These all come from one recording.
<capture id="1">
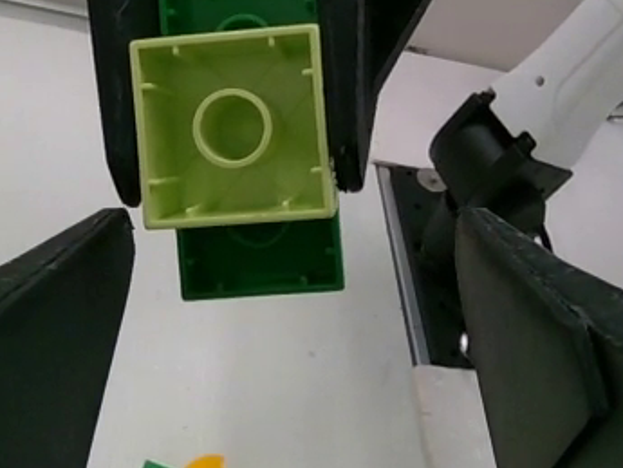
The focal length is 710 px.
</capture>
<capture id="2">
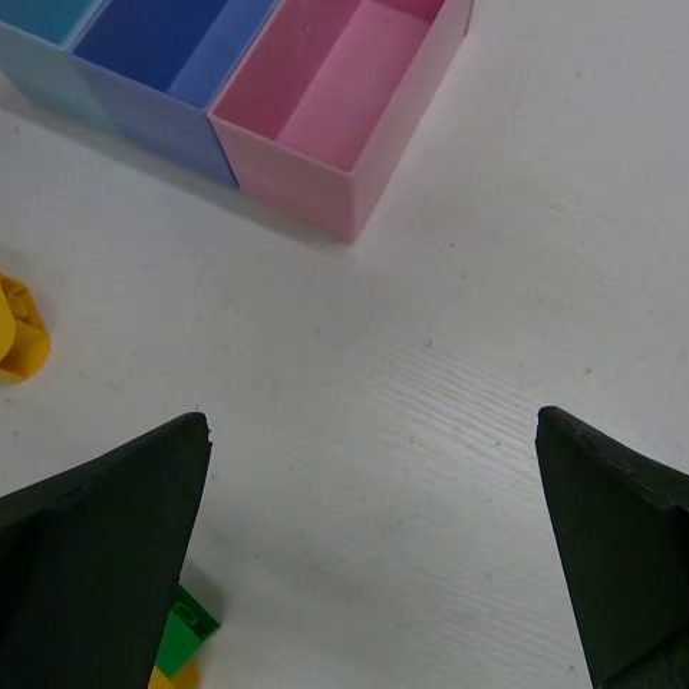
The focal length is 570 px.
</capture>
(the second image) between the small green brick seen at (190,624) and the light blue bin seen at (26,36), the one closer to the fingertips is the small green brick.
